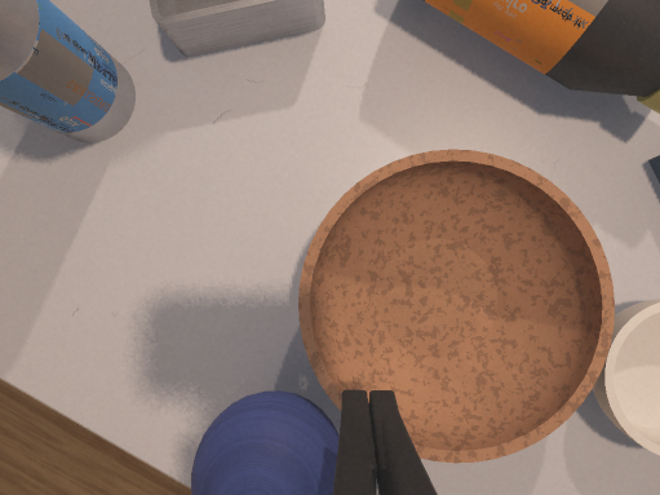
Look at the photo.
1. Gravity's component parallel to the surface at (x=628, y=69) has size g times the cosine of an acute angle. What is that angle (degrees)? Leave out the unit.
27
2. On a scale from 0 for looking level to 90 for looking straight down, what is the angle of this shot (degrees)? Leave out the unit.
86
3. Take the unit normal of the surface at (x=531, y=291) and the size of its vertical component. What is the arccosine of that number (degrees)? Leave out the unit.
34
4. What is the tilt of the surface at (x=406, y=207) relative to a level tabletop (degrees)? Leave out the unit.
39
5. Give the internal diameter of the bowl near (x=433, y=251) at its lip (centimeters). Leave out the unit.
10
